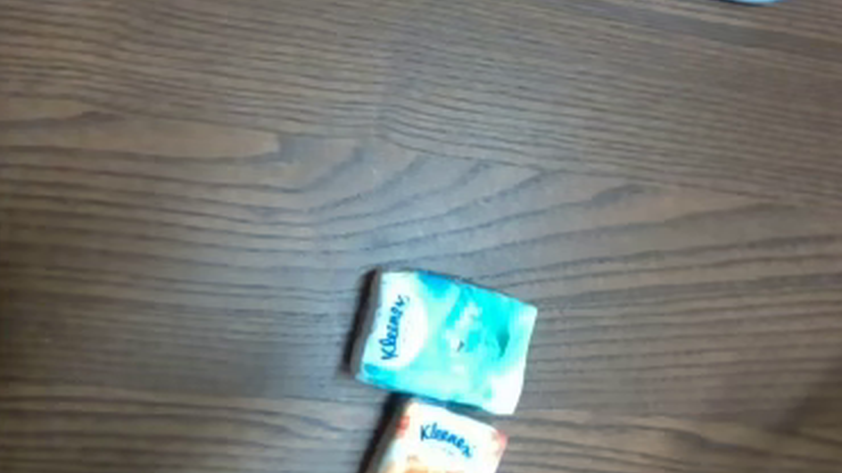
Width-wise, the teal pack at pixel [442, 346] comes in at 5 centimetres.
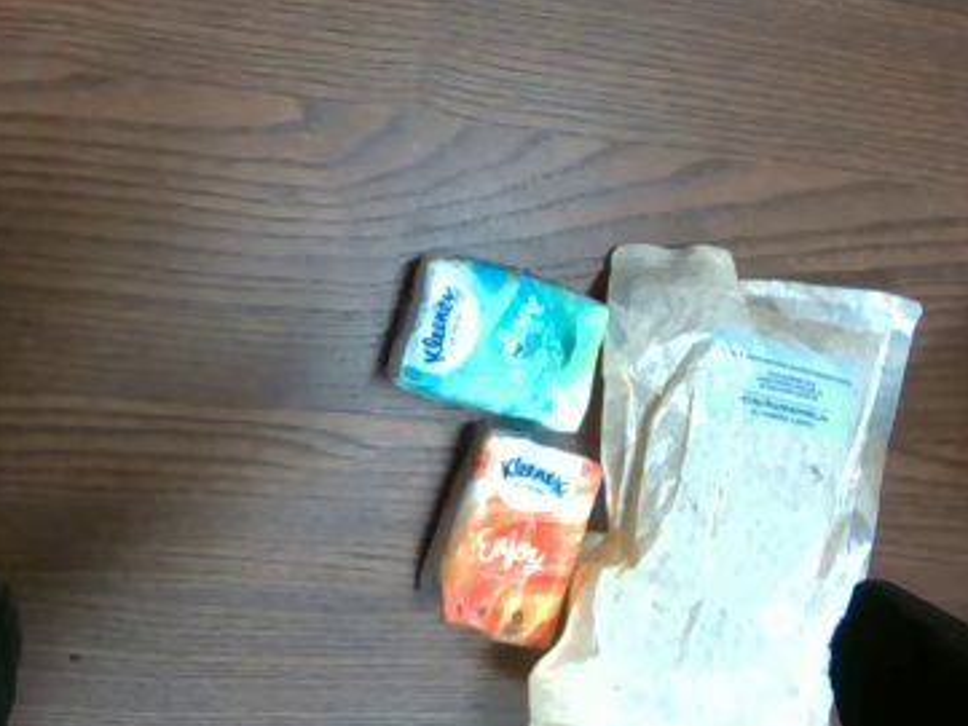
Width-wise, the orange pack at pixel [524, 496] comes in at 5 centimetres.
